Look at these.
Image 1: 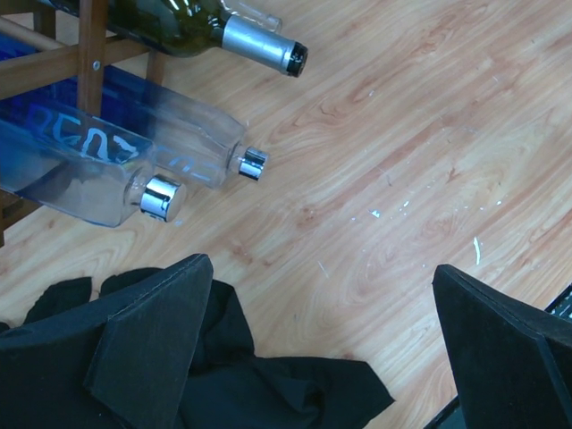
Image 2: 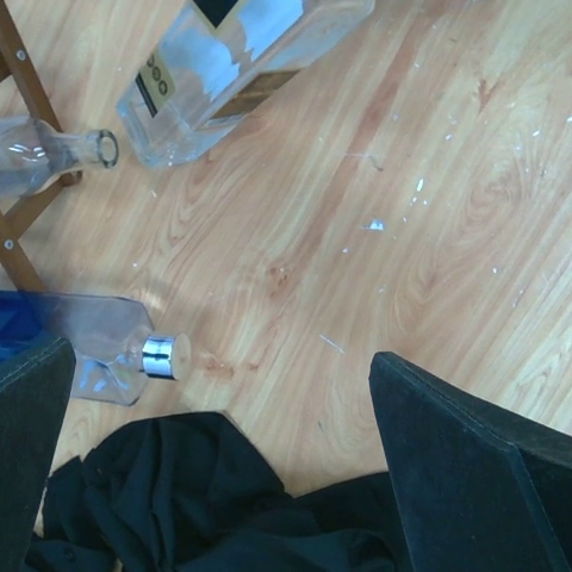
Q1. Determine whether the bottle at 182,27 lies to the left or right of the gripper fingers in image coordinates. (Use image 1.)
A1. left

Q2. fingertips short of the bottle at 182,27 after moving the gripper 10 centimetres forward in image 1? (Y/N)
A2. Y.

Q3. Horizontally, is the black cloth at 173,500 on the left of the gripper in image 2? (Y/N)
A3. Y.

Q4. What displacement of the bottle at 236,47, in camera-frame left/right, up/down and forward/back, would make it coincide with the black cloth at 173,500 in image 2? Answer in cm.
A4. left: 4.4 / down: 29.5 / forward: 7.0

